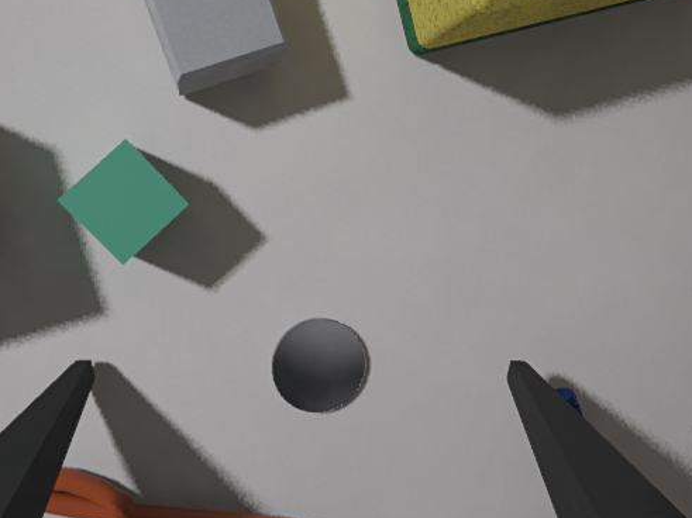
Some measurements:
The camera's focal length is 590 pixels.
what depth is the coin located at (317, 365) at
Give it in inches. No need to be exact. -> ~6in
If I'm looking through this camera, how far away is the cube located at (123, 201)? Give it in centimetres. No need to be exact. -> ~12cm
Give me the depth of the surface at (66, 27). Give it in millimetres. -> ~133mm
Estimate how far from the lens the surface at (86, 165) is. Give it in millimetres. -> ~137mm
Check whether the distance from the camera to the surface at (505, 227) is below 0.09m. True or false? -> False
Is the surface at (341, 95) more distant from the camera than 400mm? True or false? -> False
